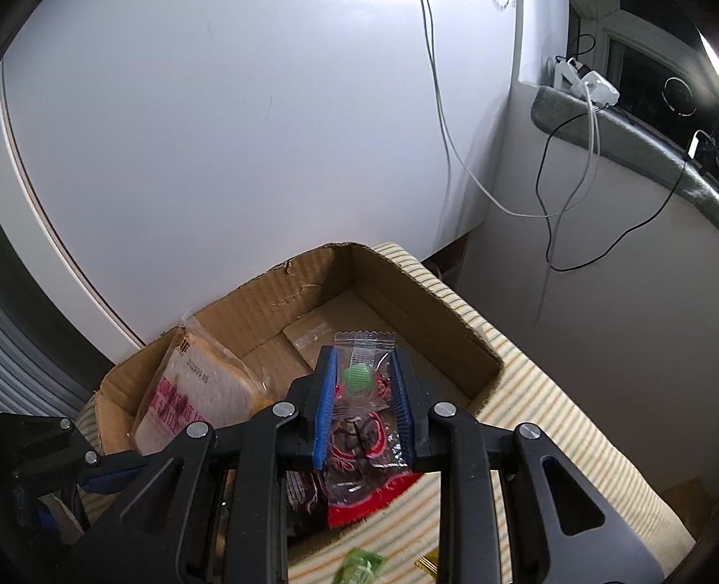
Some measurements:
[request] Tell me whether the green candy located at (358,375) is closer to the camera than the cardboard box located at (404,288).
A. Yes B. No
[reply] A
[request] Roughly how far is the red-and-black snack bag located at (358,458) from the point at (205,127) in the actual scene?
A. 24.2 centimetres B. 39.2 centimetres
[reply] A
[request] which is deeper the red-and-black snack bag located at (358,458) or the striped cloth located at (542,407)
A. the striped cloth B. the red-and-black snack bag
[reply] A
[request] For the point at (250,235) and the bread pack located at (192,393), which is farther from the camera?
A. the bread pack located at (192,393) B. the point at (250,235)
[reply] B
[request] What's the camera depth reading for the point at (245,342)?
A. 22.5 centimetres B. 12.7 centimetres
[reply] A
